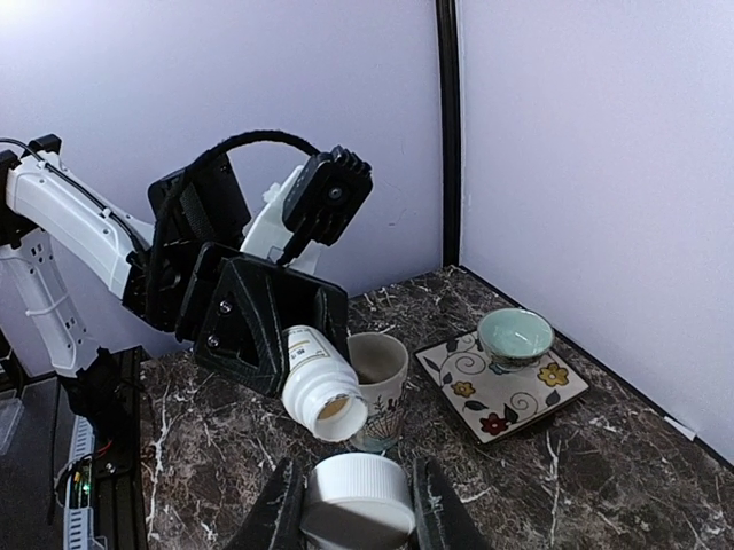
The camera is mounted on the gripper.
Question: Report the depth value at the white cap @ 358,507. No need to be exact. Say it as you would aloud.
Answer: three inches

